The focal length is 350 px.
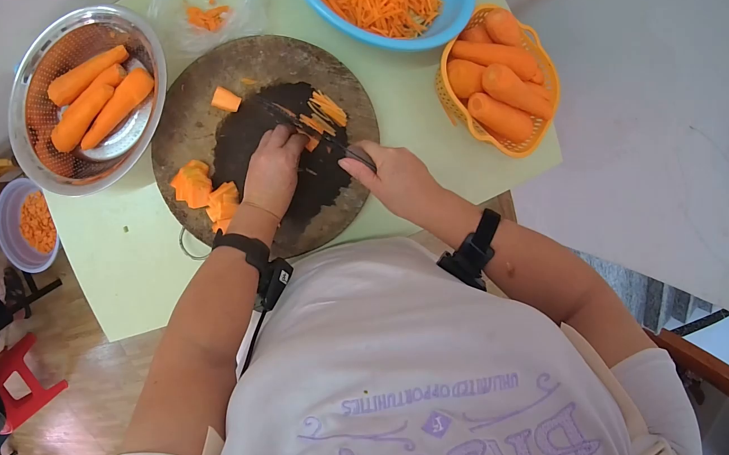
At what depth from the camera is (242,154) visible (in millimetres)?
474

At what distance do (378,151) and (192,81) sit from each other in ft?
0.961

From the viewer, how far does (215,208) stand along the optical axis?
1.491ft

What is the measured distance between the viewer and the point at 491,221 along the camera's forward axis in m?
0.366

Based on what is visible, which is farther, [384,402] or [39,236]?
[39,236]

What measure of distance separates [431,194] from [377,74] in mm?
284

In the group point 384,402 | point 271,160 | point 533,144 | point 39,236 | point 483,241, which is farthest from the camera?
point 39,236

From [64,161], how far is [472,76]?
656mm

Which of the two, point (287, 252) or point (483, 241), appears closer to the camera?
point (483, 241)

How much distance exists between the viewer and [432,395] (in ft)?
0.622

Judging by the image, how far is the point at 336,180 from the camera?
1.658ft

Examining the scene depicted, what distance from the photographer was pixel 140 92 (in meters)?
0.412

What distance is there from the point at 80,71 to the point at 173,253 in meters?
0.349

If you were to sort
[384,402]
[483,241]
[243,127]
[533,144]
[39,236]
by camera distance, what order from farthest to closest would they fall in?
[39,236], [533,144], [243,127], [483,241], [384,402]

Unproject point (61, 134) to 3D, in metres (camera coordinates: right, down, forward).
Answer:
(-0.475, -0.150, 0.375)

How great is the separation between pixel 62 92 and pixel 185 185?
0.914 feet

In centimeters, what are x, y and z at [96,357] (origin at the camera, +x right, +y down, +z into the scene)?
(-113.1, 61.1, 109.4)

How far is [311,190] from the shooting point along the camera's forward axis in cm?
49.9

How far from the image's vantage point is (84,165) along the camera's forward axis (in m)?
0.414

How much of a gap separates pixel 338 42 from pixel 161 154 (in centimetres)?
34.6

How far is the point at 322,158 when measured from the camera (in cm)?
49.4

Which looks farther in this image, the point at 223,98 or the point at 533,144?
the point at 533,144

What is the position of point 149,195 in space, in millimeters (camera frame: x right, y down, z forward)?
(-345, -50, 479)
